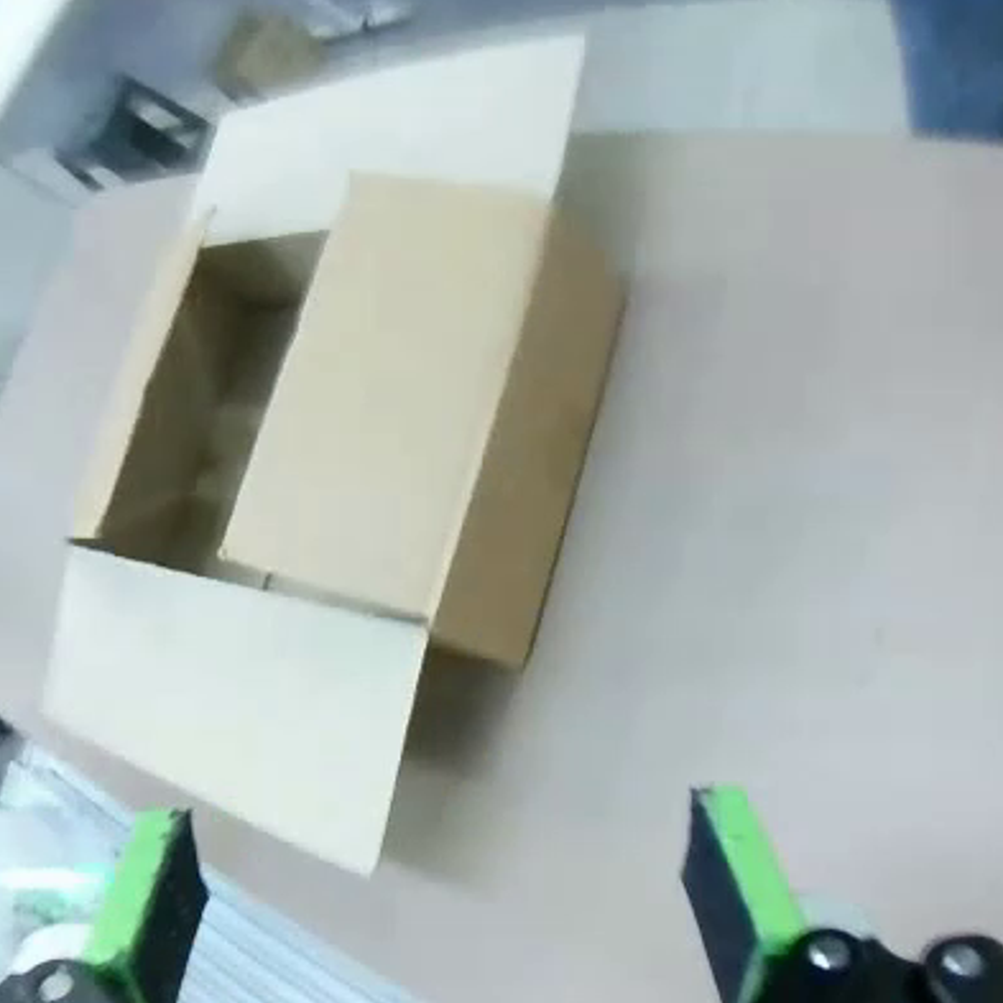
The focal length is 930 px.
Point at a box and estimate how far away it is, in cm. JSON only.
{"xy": [335, 460], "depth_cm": 48.1}
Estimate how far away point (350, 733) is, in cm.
47.4
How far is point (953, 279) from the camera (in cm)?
43.8
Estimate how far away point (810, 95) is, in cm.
144.8
